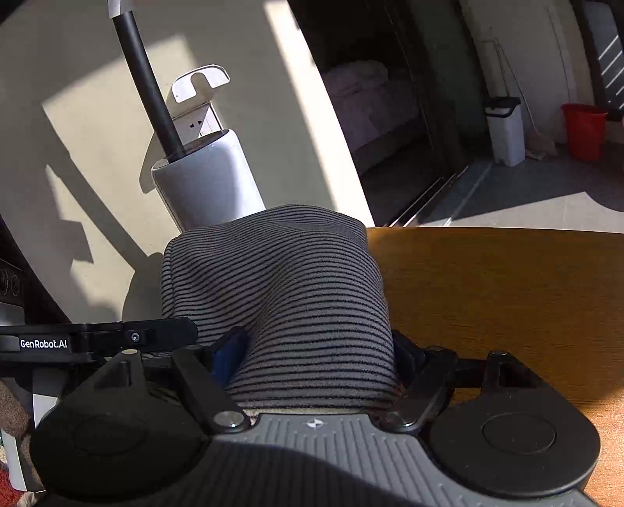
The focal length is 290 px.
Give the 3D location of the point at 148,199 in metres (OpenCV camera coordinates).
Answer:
(-0.299, -0.118, 0.447)

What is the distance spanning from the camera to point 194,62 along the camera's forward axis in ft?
1.390

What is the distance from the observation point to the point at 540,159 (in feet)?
4.110

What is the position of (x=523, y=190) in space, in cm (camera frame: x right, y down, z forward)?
(100.3, -36.2, 110.5)

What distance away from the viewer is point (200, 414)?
59 millimetres

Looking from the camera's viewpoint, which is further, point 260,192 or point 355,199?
point 355,199

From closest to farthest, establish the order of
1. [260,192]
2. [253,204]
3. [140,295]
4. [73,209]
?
[253,204]
[73,209]
[140,295]
[260,192]

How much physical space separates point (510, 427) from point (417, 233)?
0.226m

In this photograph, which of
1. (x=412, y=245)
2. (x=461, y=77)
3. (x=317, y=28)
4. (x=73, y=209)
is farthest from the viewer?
(x=461, y=77)

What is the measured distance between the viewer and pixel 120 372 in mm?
68

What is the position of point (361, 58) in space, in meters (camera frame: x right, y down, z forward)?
(0.279, -1.285, 1.454)

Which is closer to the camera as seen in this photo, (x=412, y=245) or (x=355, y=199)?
(x=412, y=245)

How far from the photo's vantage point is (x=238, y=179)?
0.286 m

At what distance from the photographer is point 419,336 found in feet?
0.555

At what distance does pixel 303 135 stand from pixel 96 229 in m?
0.476

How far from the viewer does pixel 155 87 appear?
270 millimetres

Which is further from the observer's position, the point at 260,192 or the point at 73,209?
the point at 260,192

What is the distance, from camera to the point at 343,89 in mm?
1446

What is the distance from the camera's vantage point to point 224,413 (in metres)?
0.059

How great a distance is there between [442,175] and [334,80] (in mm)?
795

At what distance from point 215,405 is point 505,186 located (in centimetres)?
154.3

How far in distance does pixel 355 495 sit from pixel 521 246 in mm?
221

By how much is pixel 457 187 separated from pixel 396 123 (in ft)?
2.585
